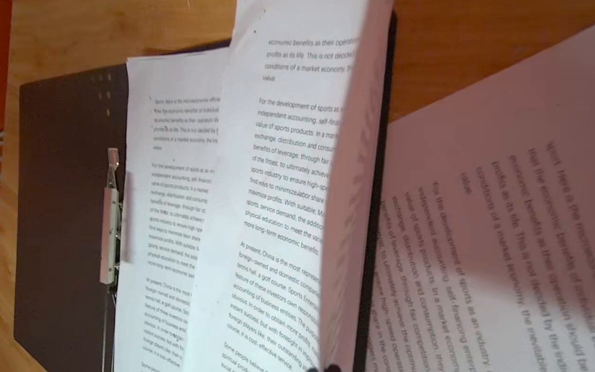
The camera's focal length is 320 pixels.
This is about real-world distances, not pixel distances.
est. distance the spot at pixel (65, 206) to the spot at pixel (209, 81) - 243mm.
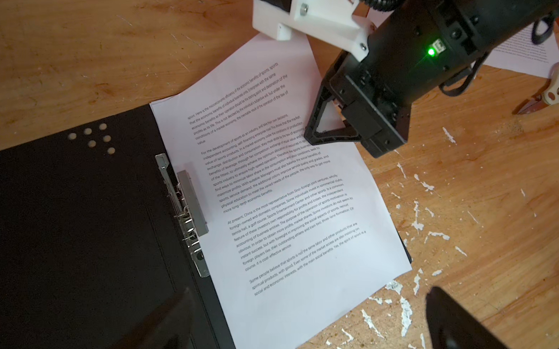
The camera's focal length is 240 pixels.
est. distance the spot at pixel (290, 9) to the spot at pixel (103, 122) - 250mm.
